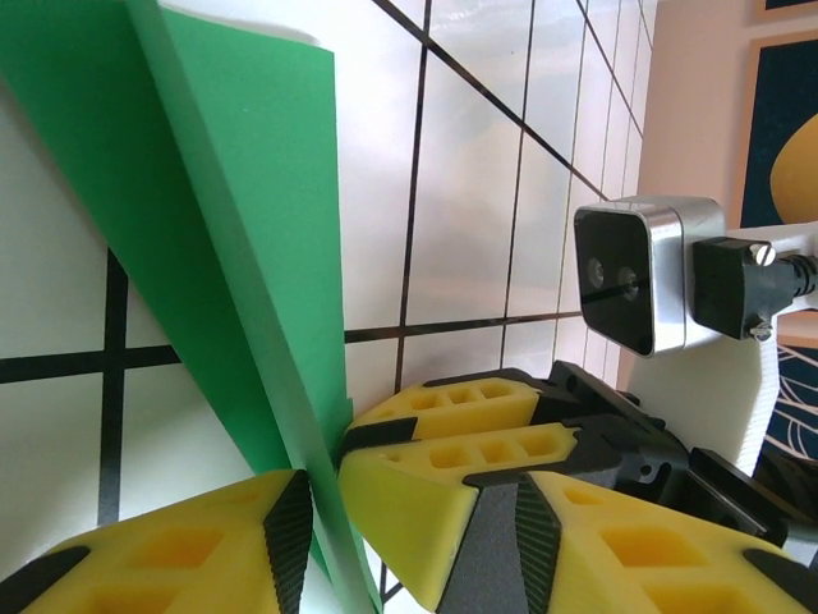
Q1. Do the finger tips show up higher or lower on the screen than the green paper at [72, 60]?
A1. Lower

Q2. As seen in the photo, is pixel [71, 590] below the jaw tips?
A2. Yes

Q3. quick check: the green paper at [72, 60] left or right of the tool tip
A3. Left

